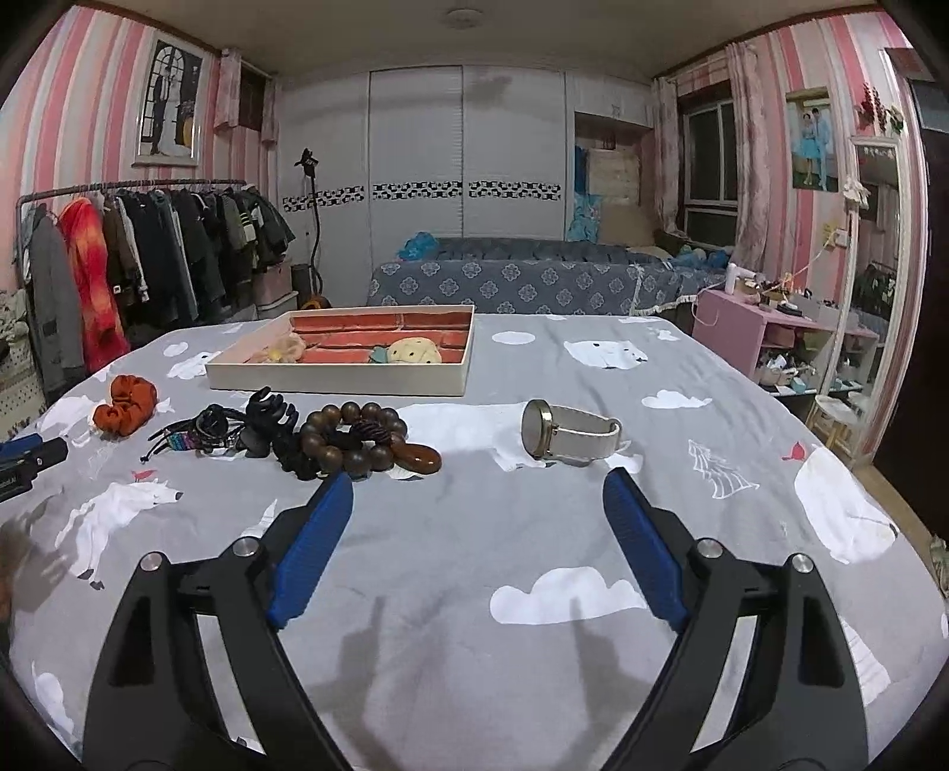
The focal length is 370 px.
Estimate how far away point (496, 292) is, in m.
1.63
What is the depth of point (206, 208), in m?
1.50
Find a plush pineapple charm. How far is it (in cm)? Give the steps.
Position in the image: (410, 349)
Edges: (387, 350), (438, 350)
Apparent size = 438 - 387 = 51 px
Physical size ≈ 5.3 cm
Depth = focal length · physical size / apparent size = 370 · 5.3 / 51 = 38.5 cm
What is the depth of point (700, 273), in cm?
164.7
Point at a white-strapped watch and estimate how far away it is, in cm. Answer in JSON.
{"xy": [551, 432], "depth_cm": 26.0}
